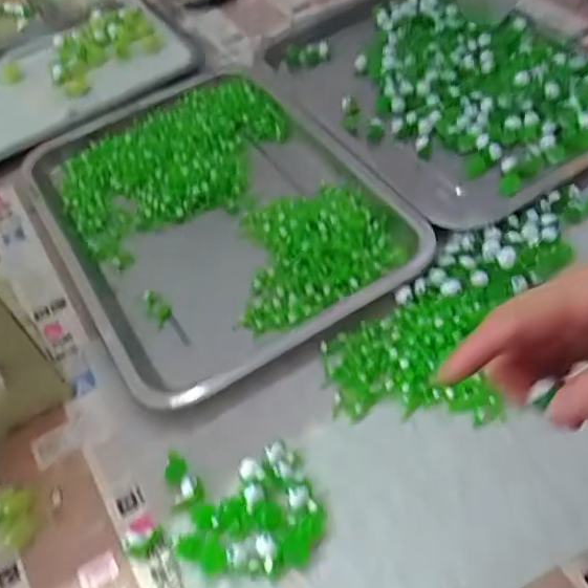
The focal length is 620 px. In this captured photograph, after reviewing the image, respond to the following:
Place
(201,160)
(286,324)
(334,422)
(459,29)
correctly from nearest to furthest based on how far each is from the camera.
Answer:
(334,422), (286,324), (201,160), (459,29)

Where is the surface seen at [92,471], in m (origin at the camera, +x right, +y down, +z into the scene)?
(-0.138, 0.122, 0.423)

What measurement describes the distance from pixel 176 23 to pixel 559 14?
0.456 meters

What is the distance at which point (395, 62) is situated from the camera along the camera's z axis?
637mm

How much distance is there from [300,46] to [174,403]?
457mm

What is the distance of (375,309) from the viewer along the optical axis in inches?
18.27

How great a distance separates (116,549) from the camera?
0.387 m

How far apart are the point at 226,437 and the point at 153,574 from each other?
0.318 ft

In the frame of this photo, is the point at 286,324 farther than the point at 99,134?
No

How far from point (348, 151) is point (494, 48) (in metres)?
0.202

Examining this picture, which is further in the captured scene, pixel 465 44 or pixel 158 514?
pixel 465 44

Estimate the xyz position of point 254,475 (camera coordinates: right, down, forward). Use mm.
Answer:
(-25, 115, 391)

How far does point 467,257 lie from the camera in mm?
483

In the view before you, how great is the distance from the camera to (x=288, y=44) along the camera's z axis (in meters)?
0.690

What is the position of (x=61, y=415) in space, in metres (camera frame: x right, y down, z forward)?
(-0.172, 0.090, 0.455)

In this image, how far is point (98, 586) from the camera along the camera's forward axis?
37.6 cm

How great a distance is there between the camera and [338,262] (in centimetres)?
49.5

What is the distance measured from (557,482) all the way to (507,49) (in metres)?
0.461

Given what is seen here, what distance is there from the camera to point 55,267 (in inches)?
21.17

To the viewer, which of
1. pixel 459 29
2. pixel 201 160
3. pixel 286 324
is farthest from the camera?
pixel 459 29

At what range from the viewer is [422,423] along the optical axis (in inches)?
16.37

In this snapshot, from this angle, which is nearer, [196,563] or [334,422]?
[196,563]

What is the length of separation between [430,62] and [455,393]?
376 millimetres
